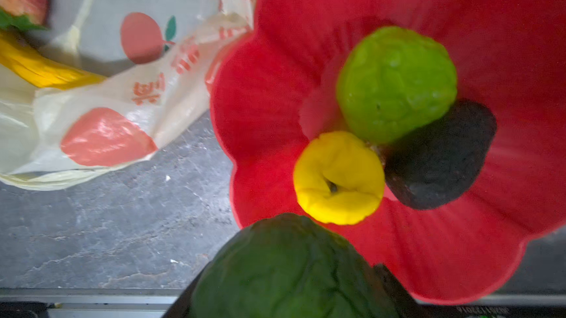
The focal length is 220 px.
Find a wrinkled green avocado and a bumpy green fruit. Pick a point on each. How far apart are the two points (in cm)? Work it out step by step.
Wrinkled green avocado: pixel (287, 285), depth: about 6.1 cm
Bumpy green fruit: pixel (396, 85), depth: about 12.3 cm
Offset across the image: about 9.0 cm
Depth offset = 12.3 - 6.1 = 6.2 cm
Straight-line distance = sqrt(offset across the image^2 + depth offset^2) = sqrt(9.0^2 + 6.2^2) = 10.9 cm
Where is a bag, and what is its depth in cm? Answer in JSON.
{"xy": [73, 134], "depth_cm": 14.8}
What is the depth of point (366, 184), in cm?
14.5
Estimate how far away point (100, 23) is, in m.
0.21
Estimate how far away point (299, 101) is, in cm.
19.7
